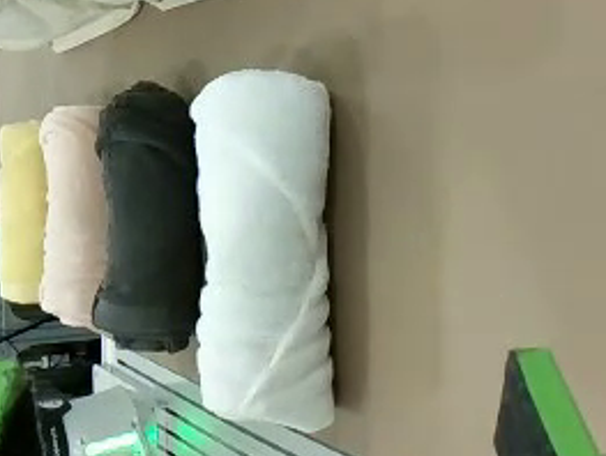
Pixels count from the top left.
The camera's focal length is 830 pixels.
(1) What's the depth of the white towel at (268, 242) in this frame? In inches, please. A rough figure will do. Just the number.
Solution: 19
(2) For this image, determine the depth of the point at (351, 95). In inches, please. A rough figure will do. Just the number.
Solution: 20
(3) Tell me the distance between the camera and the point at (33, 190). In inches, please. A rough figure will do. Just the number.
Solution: 37
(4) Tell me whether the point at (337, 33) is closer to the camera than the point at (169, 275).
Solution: Yes
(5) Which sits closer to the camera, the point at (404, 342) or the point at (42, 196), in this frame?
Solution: point at (404, 342)
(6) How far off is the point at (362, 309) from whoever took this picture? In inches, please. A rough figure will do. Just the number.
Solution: 20
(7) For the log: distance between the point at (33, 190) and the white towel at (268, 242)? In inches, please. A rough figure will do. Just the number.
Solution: 22
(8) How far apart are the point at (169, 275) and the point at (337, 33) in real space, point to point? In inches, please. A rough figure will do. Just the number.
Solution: 9
